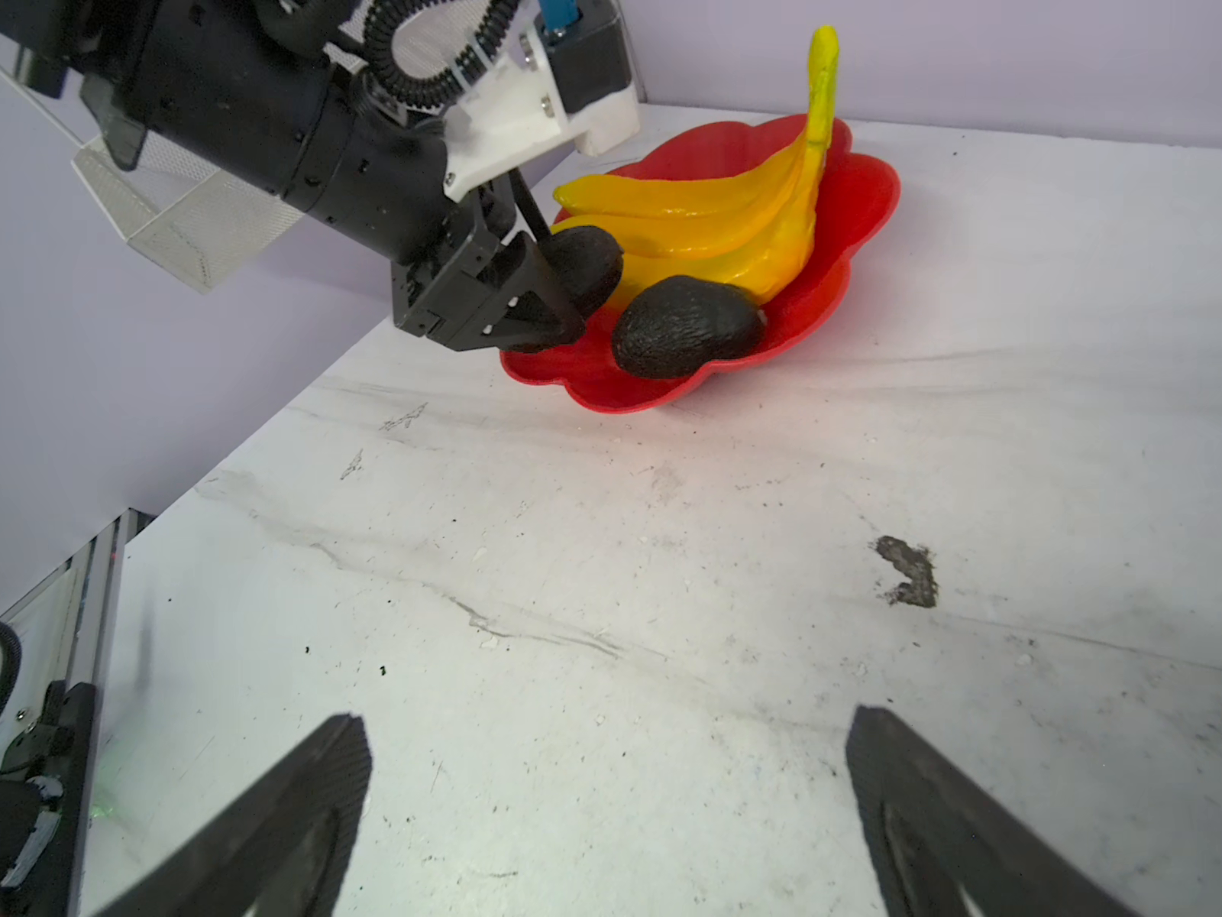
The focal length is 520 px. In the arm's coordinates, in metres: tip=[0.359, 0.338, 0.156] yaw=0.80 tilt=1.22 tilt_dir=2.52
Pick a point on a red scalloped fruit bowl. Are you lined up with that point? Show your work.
Red scalloped fruit bowl: at (725, 147)
Where the gripper would land if it went straight down: (741, 831)
Offset right in the picture ≈ 0.071 m (as if seen from straight overhead; perspective puts the point's pixel left of the landing spot)
Offset up in the picture ≈ 0.380 m
Picture right, in the arm's axes = (cos(yaw), sin(yaw)) = (cos(0.80), sin(0.80)) = (0.697, 0.717)
Picture up, in the arm's axes = (-sin(yaw), cos(yaw)) = (-0.717, 0.697)
Move = offset right × picture right + offset up × picture up = 0.071 × (0.697, 0.717) + 0.380 × (-0.717, 0.697) = (-0.223, 0.316) m
New position = tip + move = (0.359, 0.338) + (-0.223, 0.316) = (0.136, 0.654) m
Length of the move = √((-0.223)² + 0.316²) = 0.387 m
Lined up (within 0.02 m)? 0.387 ≥ 0.02, so no
